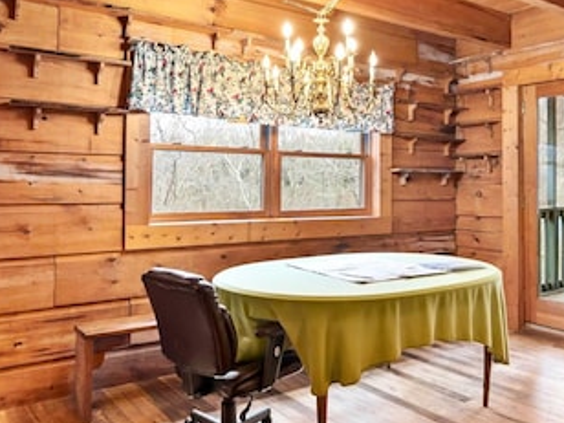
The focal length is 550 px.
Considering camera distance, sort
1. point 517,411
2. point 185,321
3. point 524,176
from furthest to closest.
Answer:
1. point 524,176
2. point 517,411
3. point 185,321

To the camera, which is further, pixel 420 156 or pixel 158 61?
pixel 420 156

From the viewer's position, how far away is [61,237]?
3246 mm

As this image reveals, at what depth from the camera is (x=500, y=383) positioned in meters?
3.42

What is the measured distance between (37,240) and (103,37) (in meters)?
1.26

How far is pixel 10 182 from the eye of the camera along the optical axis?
3.08 meters

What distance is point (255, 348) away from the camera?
2435 mm

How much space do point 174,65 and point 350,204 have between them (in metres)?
1.87

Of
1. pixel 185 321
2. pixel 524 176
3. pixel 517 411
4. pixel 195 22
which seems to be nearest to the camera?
pixel 185 321

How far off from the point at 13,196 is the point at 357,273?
1941mm

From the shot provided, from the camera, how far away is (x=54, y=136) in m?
3.20

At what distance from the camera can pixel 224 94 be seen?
3.64m

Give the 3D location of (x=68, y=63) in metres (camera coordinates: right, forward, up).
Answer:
(-1.24, 3.21, 0.87)

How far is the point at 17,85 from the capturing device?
3075 millimetres

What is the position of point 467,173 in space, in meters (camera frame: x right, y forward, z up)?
(1.73, 5.00, 0.36)

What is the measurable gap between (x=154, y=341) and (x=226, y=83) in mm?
1727

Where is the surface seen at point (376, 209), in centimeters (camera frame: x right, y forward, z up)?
(80, 456, 2)

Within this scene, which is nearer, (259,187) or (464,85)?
(259,187)

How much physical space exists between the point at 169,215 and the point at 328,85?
171 cm

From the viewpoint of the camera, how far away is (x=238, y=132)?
154 inches

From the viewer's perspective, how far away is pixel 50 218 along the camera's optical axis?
320 cm

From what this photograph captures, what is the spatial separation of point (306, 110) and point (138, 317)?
5.46ft
